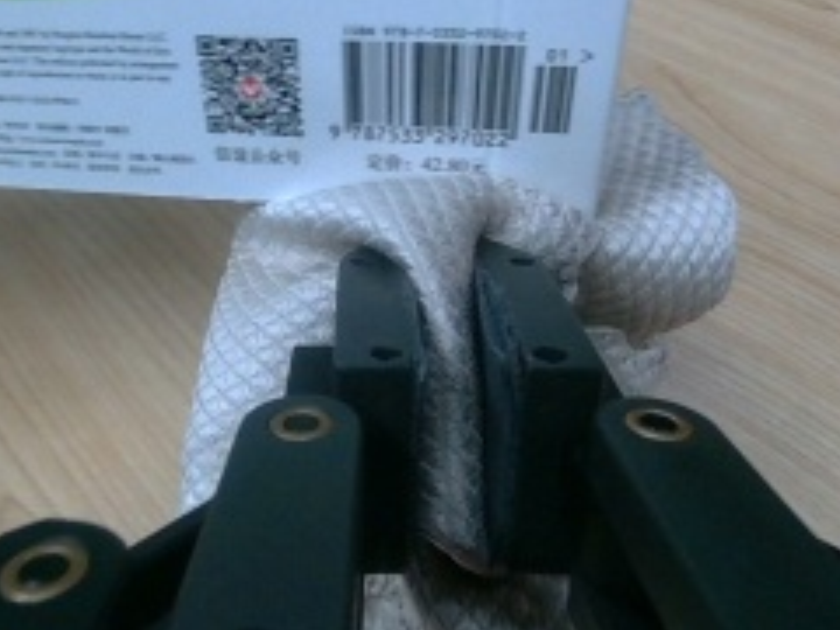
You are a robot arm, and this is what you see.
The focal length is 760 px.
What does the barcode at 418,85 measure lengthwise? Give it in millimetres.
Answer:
23 millimeters
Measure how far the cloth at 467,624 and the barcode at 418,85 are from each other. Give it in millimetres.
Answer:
66 millimeters
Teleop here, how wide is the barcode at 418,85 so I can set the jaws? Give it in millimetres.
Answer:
11 millimeters
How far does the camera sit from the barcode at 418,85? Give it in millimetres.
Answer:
101 millimeters
